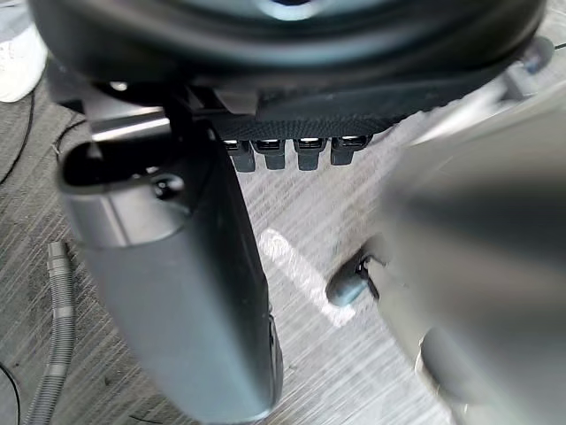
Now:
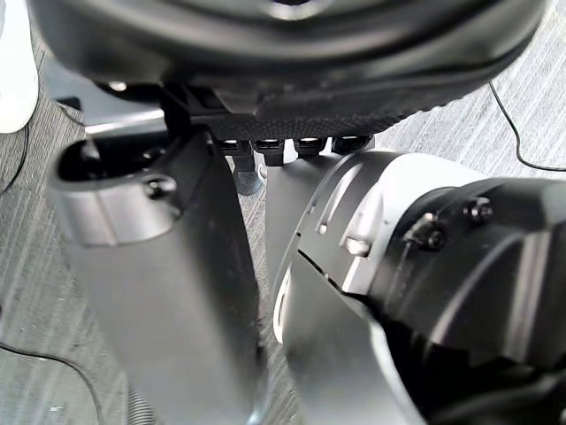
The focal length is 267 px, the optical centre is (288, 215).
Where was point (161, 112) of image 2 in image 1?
moved
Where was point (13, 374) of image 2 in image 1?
out of view
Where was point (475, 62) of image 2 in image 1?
on the gripper
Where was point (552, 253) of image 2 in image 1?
out of view
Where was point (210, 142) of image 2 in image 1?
on the gripper
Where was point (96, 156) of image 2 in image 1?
on the gripper
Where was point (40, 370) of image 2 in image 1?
out of view
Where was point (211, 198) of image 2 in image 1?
on the gripper
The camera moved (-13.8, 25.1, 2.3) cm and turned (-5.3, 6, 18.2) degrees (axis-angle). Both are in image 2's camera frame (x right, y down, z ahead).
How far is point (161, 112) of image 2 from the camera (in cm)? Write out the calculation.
Match in image 1: it moved, so can't triangulate
Depth ≈ 5.3 cm
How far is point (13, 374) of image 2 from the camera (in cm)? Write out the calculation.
Match in image 1: out of view, so can't triangulate
Depth ≈ 68.3 cm
